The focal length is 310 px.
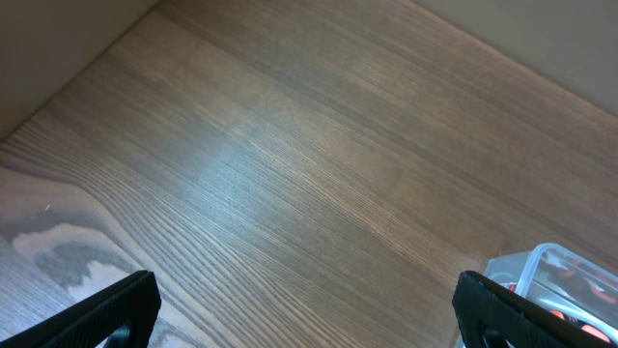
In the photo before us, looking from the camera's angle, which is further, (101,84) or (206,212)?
(101,84)

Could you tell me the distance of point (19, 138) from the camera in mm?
418

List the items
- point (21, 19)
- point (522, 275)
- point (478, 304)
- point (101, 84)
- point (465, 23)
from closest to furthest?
point (478, 304) < point (522, 275) < point (21, 19) < point (101, 84) < point (465, 23)

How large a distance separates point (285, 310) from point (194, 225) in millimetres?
155

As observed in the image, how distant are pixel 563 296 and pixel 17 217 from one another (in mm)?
702

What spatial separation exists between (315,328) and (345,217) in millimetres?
139

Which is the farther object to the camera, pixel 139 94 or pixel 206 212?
pixel 139 94

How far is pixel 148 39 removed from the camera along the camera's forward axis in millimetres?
480

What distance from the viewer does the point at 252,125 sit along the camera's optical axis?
447 mm

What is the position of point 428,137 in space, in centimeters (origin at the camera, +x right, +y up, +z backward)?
(17.3, 5.4, -46.0)

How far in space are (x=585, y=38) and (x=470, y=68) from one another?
14.5 cm

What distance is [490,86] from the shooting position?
0.495 metres

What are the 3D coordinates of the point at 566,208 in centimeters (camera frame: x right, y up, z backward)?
(36.4, -4.7, -44.0)

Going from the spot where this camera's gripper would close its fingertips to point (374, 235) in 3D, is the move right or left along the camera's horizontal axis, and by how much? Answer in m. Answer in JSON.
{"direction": "right", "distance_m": 0.085}

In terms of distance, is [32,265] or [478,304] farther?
[32,265]

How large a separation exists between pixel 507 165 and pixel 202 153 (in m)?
0.437

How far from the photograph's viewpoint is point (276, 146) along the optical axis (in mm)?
440

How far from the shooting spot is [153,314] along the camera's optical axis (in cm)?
9.3

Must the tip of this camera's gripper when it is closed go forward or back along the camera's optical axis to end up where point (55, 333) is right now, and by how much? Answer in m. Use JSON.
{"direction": "back", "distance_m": 0.036}

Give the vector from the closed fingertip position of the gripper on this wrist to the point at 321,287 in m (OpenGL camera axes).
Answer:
(0.014, -0.105, -0.291)

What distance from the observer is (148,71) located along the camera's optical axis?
0.463 m

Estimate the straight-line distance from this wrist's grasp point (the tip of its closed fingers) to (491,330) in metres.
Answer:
0.050

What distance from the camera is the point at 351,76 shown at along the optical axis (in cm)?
48.3

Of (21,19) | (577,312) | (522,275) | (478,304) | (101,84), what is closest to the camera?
(478,304)

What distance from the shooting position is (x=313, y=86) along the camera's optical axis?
0.473 meters

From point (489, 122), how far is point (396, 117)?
0.475 ft

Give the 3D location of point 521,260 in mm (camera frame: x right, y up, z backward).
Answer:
(224, -90, -328)
